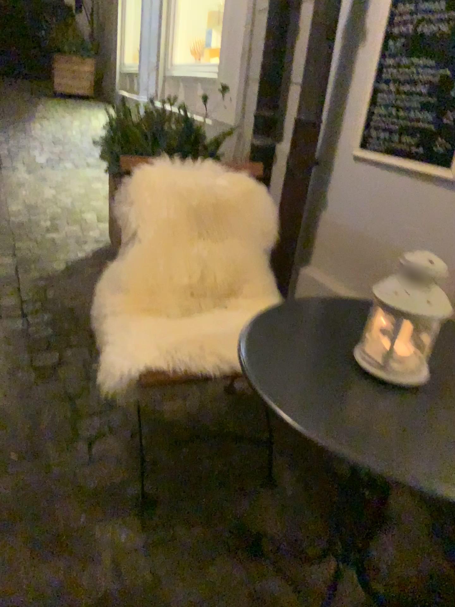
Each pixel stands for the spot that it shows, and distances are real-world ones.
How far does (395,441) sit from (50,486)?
113cm

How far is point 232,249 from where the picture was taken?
5.17 feet

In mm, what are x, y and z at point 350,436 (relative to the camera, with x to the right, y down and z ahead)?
(167, 187, 677)

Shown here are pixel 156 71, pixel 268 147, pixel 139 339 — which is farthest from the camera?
pixel 156 71

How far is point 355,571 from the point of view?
1.22 meters

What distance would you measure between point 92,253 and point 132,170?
1366mm

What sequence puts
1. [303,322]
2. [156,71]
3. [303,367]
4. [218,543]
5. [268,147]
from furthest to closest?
[156,71] > [268,147] > [218,543] > [303,322] > [303,367]

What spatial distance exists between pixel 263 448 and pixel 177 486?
0.32 m

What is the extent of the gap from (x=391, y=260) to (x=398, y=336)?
3.50 feet

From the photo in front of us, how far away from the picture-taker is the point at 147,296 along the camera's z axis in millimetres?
1489

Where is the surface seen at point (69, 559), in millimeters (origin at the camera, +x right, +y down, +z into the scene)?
(-398, 661, 1270)

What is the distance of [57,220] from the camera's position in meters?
3.15

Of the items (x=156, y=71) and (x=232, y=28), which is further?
(x=156, y=71)

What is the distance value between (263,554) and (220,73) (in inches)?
104

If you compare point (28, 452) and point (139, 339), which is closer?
point (139, 339)

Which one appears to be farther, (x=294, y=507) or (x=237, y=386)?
(x=237, y=386)

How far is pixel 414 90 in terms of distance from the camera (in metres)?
1.63

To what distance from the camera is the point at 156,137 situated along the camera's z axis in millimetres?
2404

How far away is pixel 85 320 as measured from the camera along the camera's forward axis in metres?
2.22

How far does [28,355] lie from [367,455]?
163 cm

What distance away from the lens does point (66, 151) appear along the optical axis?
14.7 feet

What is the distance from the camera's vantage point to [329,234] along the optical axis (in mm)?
2084

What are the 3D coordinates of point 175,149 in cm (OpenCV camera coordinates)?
(-25, -71, 241)
